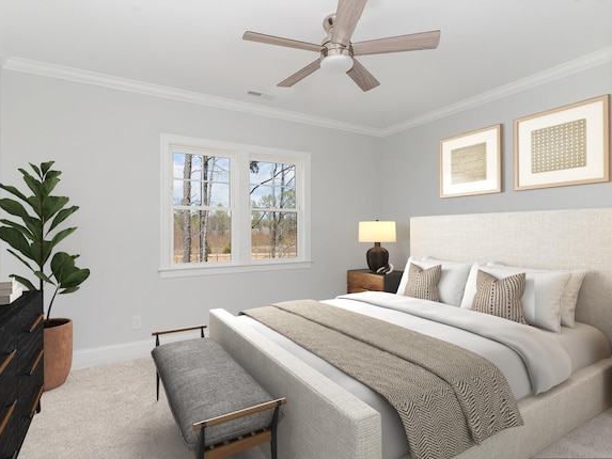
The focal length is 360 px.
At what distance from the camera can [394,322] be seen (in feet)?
8.39

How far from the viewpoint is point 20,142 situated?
2.97 meters

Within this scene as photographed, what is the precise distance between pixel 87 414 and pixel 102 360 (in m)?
0.96

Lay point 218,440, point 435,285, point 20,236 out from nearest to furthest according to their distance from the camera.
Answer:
point 218,440 → point 20,236 → point 435,285

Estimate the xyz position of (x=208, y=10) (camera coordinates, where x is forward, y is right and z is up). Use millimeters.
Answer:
(2294, -627, 1414)

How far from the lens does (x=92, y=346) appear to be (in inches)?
127

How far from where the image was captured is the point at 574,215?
295 cm

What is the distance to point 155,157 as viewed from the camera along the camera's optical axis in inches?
139

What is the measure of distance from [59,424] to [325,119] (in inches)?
154

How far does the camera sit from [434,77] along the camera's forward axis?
3340 millimetres

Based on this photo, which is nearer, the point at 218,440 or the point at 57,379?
the point at 218,440

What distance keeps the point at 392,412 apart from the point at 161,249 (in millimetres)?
2757

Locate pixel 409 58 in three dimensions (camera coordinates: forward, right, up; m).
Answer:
(2.98, 0.85, 1.41)

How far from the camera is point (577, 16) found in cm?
242

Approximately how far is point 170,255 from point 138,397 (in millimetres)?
1408

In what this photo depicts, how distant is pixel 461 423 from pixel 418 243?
2822 millimetres

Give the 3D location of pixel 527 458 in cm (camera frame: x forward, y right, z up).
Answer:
(192, 116, -120)

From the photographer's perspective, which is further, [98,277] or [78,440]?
[98,277]

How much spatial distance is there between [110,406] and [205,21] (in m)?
2.75

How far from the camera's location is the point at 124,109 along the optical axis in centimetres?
337

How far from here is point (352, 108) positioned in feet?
13.6

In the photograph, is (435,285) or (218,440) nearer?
(218,440)

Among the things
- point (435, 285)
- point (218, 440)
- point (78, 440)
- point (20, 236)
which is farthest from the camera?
point (435, 285)
